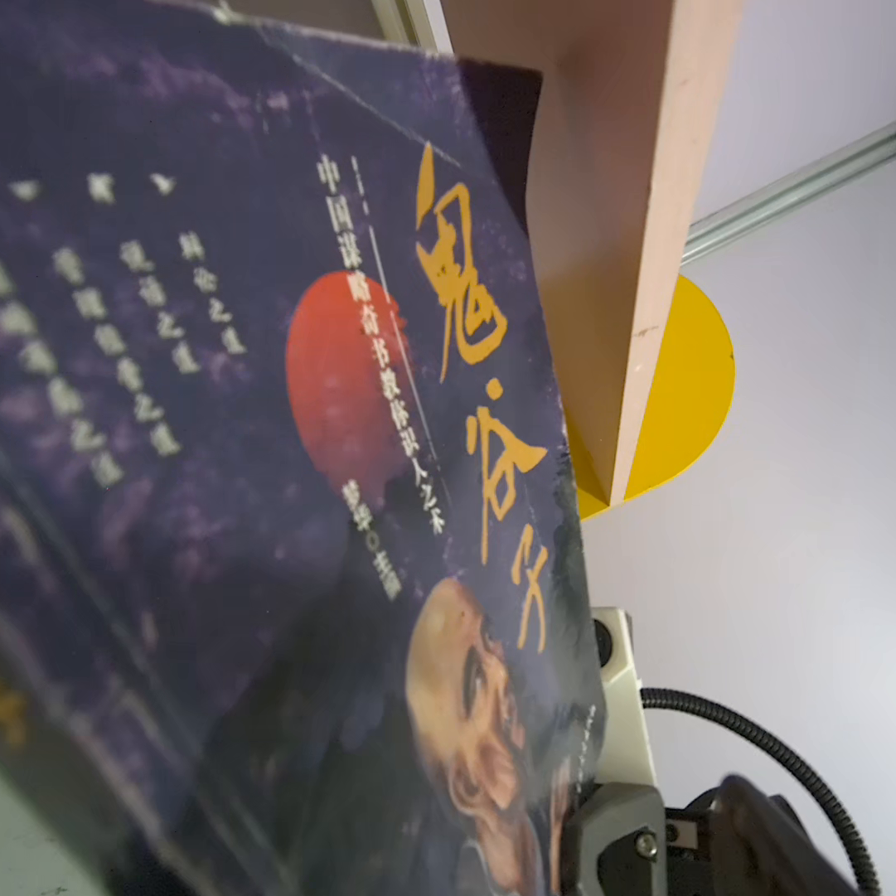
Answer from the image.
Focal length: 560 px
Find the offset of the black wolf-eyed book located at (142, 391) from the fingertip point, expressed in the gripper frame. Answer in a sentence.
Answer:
Move the gripper 3.6 cm left, 7.1 cm up and 0.9 cm back.
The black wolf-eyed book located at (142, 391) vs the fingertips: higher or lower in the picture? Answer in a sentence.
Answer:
In the picture, the black wolf-eyed book located at (142, 391) appears higher than the fingertips.
